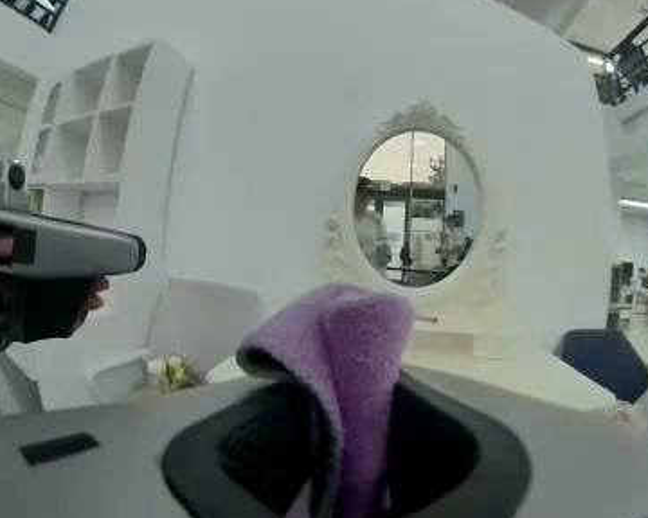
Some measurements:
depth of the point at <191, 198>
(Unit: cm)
about 111.6 cm

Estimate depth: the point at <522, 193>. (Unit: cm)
about 79.0 cm

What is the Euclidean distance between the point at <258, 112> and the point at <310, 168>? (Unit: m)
about 0.351 m

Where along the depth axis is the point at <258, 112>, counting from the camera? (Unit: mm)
about 1019 mm

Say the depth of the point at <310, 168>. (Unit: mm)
about 973 mm

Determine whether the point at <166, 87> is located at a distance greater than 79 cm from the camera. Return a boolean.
true

